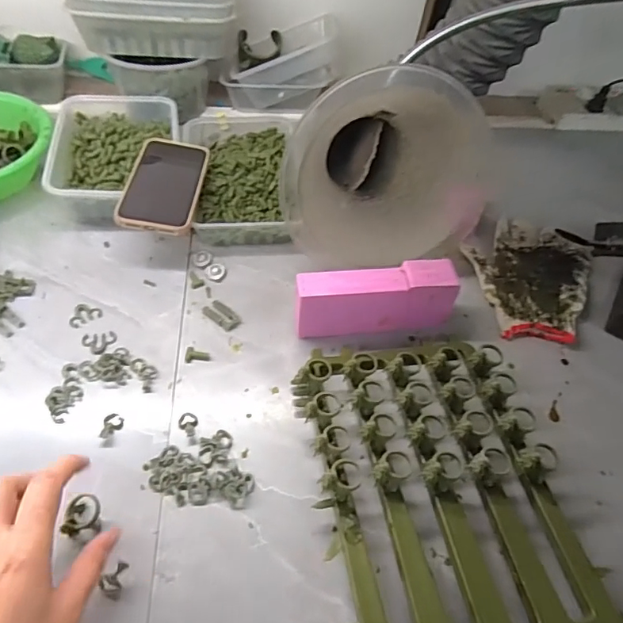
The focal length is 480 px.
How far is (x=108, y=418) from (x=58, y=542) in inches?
4.28

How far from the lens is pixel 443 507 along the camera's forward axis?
378mm

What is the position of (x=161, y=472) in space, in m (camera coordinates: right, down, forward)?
(-0.127, 0.135, 0.404)

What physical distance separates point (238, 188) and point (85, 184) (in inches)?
7.37

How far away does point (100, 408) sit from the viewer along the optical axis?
1.448 feet

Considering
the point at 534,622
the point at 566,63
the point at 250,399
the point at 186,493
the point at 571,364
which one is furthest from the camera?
the point at 566,63

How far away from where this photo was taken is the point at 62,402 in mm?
440

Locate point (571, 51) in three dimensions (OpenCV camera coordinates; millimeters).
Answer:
(511, -510, 940)

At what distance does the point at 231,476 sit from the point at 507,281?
0.389m

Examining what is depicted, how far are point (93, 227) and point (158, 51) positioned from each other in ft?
0.880

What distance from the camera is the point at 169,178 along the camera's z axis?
1.789 feet

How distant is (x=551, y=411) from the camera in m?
0.475

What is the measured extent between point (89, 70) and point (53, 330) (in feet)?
1.639

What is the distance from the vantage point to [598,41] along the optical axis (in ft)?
2.970

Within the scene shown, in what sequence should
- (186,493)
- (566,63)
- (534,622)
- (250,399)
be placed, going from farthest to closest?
(566,63)
(250,399)
(186,493)
(534,622)

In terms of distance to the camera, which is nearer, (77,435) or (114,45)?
(77,435)

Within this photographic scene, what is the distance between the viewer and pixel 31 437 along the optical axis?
16.32 inches

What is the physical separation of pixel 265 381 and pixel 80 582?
223mm

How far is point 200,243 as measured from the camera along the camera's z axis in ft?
1.895

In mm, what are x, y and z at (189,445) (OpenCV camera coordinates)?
(-109, 119, 425)

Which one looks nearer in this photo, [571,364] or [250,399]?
[250,399]

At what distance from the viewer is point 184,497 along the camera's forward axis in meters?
0.394

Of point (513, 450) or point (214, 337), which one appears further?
point (214, 337)
